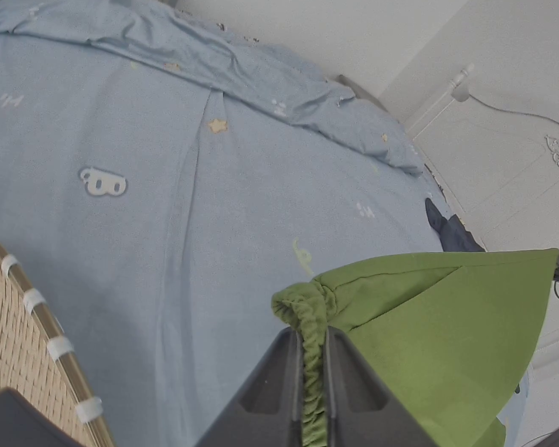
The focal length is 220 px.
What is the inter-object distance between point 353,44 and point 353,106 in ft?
3.28

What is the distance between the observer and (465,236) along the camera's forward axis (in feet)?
2.33

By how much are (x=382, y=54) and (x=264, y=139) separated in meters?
1.50

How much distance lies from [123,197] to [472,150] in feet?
4.09

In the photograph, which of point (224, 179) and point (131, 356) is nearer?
point (131, 356)

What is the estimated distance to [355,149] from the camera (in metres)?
0.56

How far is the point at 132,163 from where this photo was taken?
22.0cm

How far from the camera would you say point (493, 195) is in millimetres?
675

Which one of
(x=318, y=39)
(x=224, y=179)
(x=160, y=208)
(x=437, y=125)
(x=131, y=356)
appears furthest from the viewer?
(x=318, y=39)

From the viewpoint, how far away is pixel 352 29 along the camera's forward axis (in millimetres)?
1043

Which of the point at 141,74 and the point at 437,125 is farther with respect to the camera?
the point at 437,125

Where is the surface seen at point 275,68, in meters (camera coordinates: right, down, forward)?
(-0.020, -0.353, 0.440)

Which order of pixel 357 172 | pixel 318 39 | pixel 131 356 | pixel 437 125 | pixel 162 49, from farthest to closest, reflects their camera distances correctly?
pixel 318 39
pixel 437 125
pixel 357 172
pixel 162 49
pixel 131 356

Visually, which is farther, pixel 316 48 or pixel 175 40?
pixel 316 48

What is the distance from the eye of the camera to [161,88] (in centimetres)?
31.0

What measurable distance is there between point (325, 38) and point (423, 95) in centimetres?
73.5

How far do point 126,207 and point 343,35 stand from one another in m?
1.56

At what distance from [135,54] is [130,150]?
0.26 m

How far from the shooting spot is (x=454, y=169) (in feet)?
2.81

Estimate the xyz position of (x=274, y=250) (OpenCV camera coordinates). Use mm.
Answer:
(-6, 31, 252)

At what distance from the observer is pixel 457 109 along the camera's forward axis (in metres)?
0.84

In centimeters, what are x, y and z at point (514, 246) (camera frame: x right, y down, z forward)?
(92.5, 10.6, 57.7)

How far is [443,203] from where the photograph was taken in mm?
783
